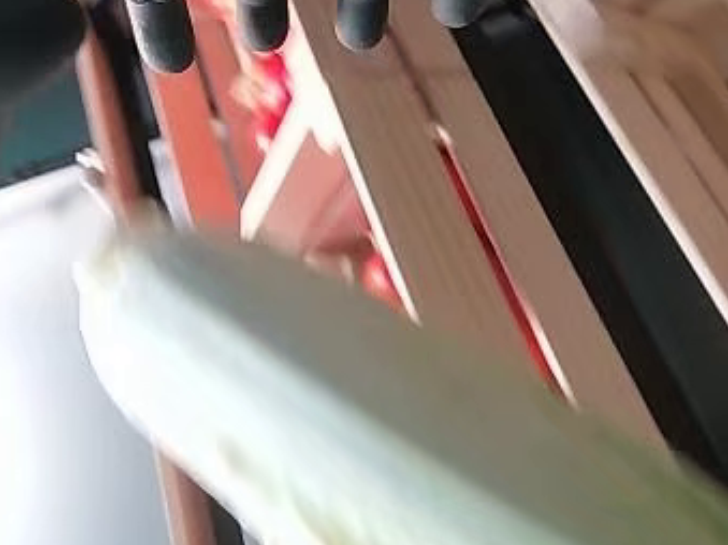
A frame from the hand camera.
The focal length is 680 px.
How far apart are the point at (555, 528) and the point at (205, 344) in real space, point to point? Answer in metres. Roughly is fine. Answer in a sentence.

As the crow flies, the point at (555, 528) to the point at (205, 344) is 0.06 m.

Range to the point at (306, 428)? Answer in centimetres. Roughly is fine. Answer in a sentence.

The point at (306, 428) has a depth from the camera of 10 cm.

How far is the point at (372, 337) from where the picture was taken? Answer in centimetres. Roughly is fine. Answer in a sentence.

From where the picture was taken, the point at (372, 337) is about 12 cm away.

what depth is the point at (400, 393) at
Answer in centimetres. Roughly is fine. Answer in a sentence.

Along the camera's viewing axis, the point at (400, 393) is 11 cm out.

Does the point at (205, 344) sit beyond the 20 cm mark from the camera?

no

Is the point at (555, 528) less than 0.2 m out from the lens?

yes

